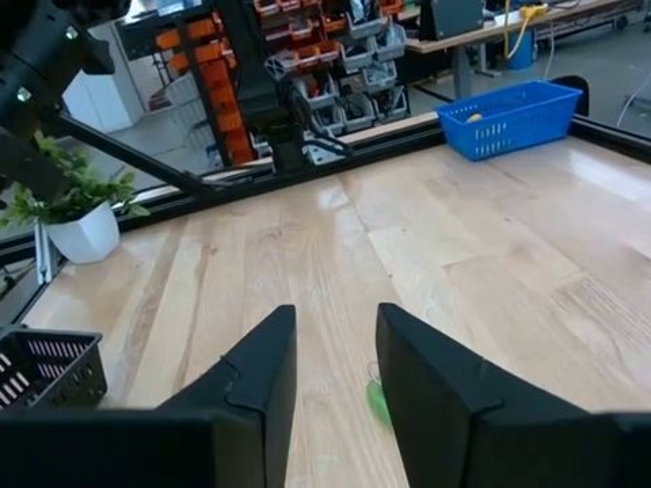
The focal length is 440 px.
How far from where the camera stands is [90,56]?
321mm

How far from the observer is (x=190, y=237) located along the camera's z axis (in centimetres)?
59.0

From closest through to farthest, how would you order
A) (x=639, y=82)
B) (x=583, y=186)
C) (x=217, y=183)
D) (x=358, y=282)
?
(x=358, y=282) < (x=583, y=186) < (x=217, y=183) < (x=639, y=82)

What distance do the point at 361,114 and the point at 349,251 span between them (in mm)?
1955

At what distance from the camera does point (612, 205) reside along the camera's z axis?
0.429 m

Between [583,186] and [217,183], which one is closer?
[583,186]

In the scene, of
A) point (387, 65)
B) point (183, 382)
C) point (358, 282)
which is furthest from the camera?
point (387, 65)

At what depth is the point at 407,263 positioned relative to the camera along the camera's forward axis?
419 millimetres

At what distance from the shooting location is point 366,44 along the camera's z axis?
6.928 feet

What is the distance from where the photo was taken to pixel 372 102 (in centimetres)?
225.5

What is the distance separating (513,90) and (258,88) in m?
0.367

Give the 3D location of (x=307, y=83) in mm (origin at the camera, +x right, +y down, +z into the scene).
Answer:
(-98, -822, 2244)

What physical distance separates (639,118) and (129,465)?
330.1 cm

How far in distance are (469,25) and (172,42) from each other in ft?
5.296

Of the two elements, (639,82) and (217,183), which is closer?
(217,183)

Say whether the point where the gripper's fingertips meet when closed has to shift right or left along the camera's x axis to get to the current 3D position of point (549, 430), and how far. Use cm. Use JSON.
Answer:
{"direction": "right", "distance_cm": 2.1}

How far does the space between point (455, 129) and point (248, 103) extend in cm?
28.2

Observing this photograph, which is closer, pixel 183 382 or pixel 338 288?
pixel 183 382

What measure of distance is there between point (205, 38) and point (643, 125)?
2511 millimetres

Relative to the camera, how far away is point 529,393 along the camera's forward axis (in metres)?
0.064

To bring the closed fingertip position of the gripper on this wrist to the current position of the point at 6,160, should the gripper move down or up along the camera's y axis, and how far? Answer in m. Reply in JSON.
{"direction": "up", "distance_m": 0.065}

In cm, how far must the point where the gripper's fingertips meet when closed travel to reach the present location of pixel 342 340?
24.4

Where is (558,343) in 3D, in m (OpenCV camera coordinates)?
(0.152, 0.066, 0.300)

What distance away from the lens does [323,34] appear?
6.979 ft

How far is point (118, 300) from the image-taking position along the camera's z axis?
0.481 meters

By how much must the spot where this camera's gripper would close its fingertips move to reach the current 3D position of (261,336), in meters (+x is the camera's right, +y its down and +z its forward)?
(-0.014, -0.001, -0.026)

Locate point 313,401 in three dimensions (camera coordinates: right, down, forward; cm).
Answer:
(-0.8, 10.8, 30.0)
